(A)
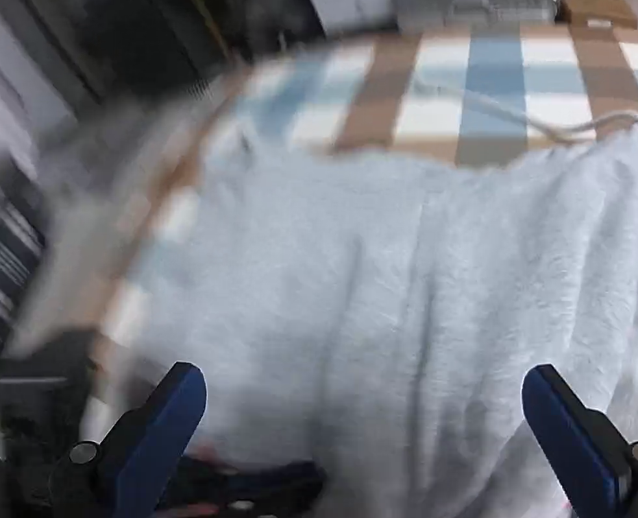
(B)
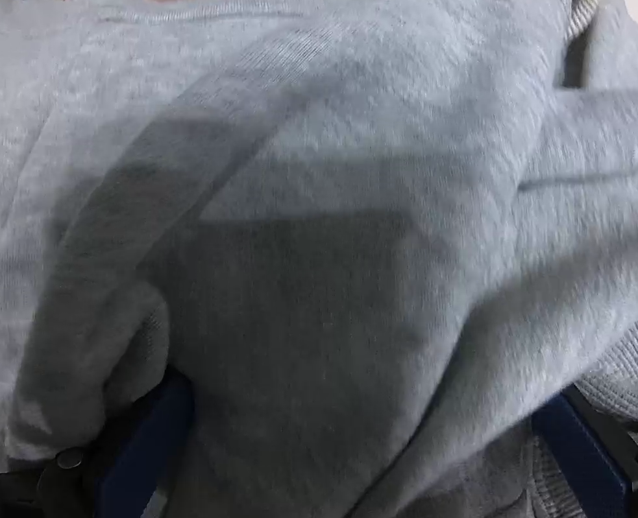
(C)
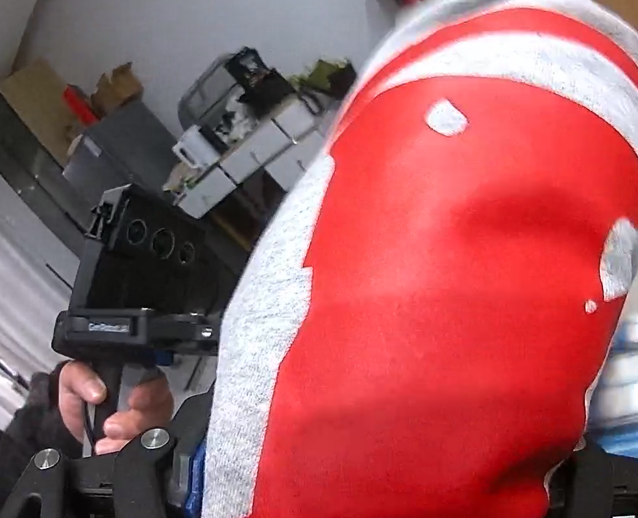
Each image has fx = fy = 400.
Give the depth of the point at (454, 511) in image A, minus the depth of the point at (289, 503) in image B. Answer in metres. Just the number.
0.074
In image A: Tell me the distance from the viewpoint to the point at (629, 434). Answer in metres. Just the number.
0.135
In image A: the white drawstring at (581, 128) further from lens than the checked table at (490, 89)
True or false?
false
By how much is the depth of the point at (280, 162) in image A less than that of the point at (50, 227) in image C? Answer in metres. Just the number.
2.301
